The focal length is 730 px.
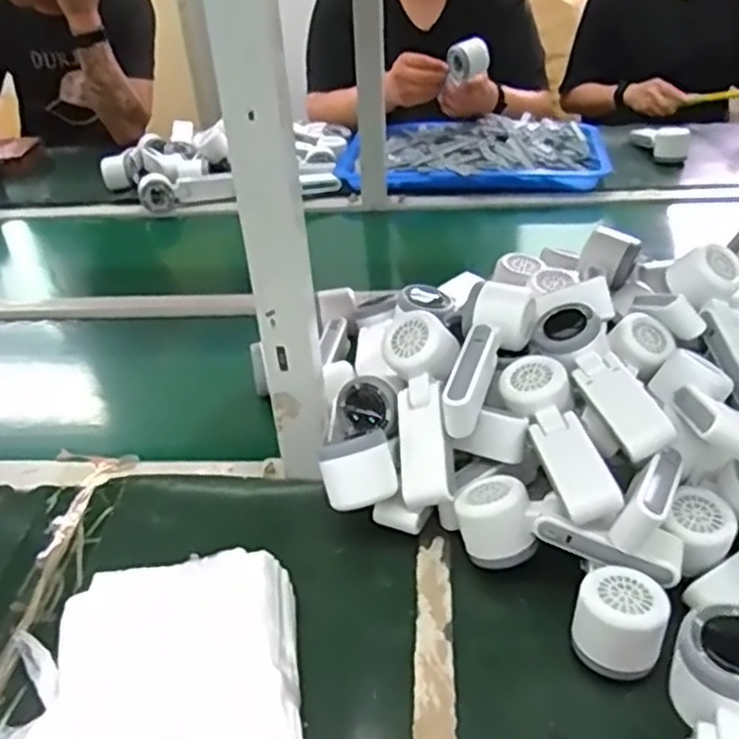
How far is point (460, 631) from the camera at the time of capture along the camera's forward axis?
1.770 ft

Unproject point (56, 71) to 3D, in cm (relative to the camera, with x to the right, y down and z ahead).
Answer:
(-70.7, -67.1, 165.1)

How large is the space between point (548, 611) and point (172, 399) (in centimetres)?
212.5

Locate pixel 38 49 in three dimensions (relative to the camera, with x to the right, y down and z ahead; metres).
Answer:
(-0.736, -0.711, 1.627)

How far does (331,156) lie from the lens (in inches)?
52.34

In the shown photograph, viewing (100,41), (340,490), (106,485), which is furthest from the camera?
(100,41)

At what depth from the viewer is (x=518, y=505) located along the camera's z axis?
55.5 centimetres

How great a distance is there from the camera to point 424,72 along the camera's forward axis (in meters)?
1.327

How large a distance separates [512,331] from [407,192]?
0.691 m

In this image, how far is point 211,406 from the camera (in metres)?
2.528

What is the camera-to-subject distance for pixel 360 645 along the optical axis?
53.2 centimetres

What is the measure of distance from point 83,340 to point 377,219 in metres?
1.445

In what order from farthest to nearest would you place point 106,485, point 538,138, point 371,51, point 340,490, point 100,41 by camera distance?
point 100,41 > point 538,138 > point 371,51 > point 106,485 > point 340,490

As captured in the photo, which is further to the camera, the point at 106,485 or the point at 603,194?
the point at 603,194

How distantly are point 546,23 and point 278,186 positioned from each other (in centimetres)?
241.0

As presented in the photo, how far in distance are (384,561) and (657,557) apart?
20.8 cm

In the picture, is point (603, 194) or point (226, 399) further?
point (226, 399)

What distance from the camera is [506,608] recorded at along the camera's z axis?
55.5cm

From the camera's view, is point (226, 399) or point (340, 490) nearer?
point (340, 490)

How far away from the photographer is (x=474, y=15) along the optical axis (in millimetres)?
1613

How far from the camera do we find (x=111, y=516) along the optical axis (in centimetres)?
63.9

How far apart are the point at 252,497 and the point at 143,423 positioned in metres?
2.018

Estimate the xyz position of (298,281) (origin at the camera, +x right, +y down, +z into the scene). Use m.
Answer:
(-0.055, -0.069, 0.567)
